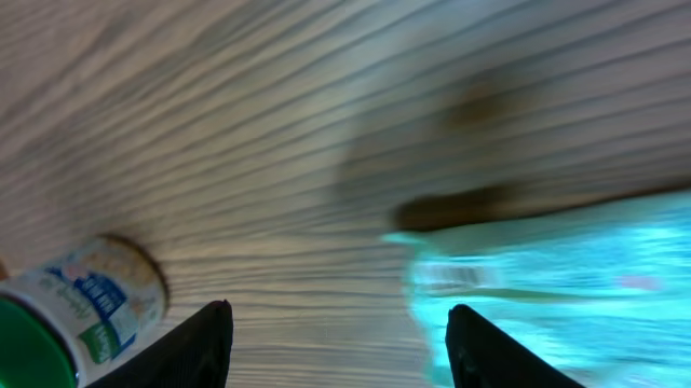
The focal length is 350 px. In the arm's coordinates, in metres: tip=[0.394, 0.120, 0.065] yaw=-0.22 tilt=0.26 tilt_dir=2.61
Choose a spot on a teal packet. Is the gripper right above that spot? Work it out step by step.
Teal packet: at (561, 281)
Spot straight below the gripper: (381, 216)
Offset right in the image ≈ 0.078 m
Offset up in the image ≈ -0.020 m
Image right, in the arm's axes = (cos(yaw), sin(yaw)) = (cos(-0.22), sin(-0.22)) = (0.976, -0.218)
Image up, in the arm's axes = (-sin(yaw), cos(yaw)) = (0.218, 0.976)
Move = offset right × image right + offset up × image up = 0.078 × (0.976, -0.218) + (-0.020) × (0.218, 0.976) = (0.072, -0.037) m
Goal = tip + move = (0.394, 0.120) + (0.072, -0.037) = (0.466, 0.083) m
Distance to move = √(0.072² + (-0.037)²) = 0.081 m
Lined up (within 0.02 m)? 0.081 ≥ 0.02, so no
